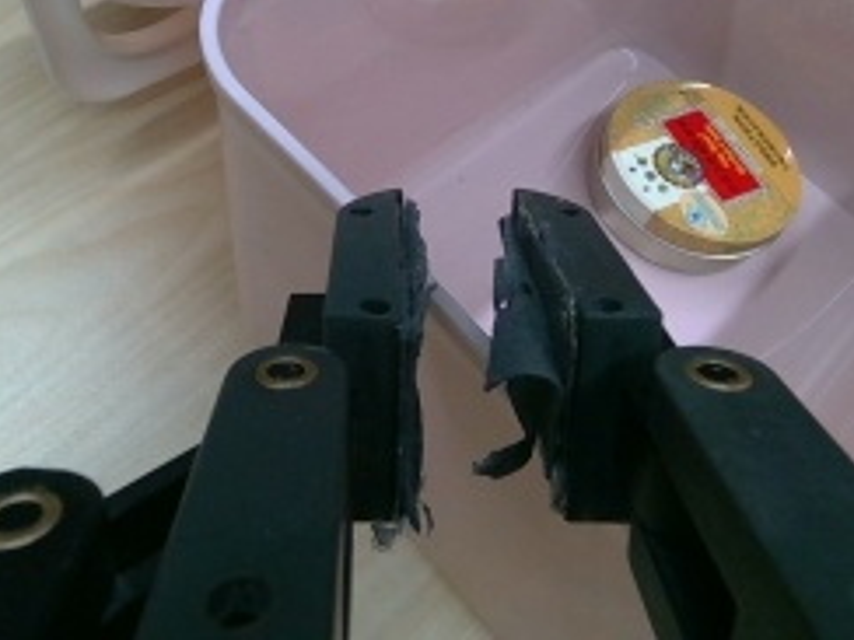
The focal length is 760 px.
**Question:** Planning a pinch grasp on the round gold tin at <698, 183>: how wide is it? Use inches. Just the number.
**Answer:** 2.8

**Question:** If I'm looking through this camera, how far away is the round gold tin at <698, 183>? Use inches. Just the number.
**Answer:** 10.0

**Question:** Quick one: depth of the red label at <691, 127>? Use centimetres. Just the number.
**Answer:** 26.8

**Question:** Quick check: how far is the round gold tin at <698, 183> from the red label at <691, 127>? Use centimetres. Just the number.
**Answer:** 2.4

